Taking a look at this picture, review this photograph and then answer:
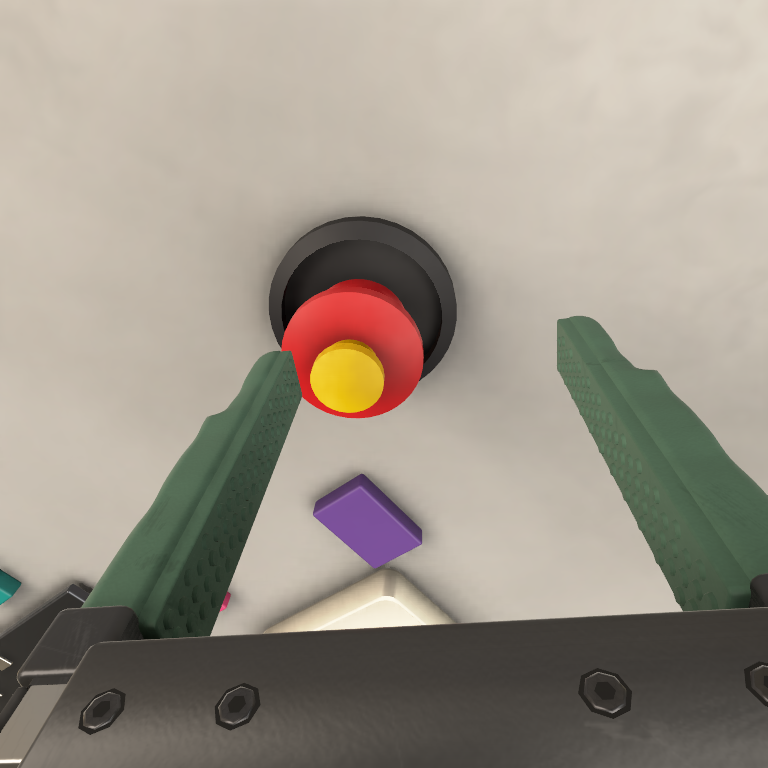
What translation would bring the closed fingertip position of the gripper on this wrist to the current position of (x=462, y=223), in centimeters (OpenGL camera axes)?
(2.3, 6.5, -7.6)

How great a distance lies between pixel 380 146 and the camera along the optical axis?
0.229 meters

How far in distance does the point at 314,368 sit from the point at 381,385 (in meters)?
0.026

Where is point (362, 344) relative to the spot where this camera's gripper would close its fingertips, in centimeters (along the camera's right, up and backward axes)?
(-2.1, 0.7, -4.0)

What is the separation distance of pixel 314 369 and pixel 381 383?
26 millimetres

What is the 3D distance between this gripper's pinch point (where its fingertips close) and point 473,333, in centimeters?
11.0

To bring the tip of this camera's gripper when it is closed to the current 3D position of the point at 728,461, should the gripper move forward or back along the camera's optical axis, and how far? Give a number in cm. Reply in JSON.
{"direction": "back", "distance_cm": 7.5}

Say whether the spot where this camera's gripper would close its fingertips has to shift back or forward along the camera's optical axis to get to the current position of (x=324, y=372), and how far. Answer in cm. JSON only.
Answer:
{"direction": "forward", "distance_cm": 3.2}

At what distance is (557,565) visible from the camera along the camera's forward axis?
1.157 ft

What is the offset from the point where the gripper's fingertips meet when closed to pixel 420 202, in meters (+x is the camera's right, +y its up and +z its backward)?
(0.004, 0.073, -0.072)

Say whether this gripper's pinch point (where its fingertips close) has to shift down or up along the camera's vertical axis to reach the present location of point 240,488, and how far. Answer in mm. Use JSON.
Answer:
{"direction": "down", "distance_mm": 31}

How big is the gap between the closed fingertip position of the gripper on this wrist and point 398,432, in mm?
142

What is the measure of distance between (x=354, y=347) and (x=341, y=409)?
2.7 centimetres

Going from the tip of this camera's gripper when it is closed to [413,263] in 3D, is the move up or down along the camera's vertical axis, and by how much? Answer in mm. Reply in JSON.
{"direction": "up", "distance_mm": 47}

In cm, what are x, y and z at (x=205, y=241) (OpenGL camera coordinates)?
(-8.5, 6.8, -25.5)

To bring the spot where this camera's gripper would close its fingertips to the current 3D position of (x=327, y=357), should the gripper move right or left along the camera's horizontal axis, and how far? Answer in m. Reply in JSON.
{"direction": "left", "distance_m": 0.033}

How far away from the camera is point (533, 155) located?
0.746ft

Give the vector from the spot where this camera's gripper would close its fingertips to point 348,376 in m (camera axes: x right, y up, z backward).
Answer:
(-0.026, -0.005, -0.031)

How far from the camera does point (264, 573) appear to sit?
1.226 feet

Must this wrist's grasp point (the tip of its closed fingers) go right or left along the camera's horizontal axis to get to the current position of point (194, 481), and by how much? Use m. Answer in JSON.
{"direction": "left", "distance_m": 0.051}
